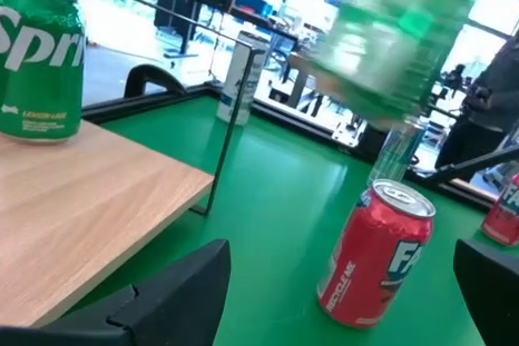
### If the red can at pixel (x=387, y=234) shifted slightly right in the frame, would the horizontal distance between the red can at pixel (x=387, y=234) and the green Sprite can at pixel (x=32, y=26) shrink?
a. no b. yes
a

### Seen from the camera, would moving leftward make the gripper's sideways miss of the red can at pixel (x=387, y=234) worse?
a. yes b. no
a

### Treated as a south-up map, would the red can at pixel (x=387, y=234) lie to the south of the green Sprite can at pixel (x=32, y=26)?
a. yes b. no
b

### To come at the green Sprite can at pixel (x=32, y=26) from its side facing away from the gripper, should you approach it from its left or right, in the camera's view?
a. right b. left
b

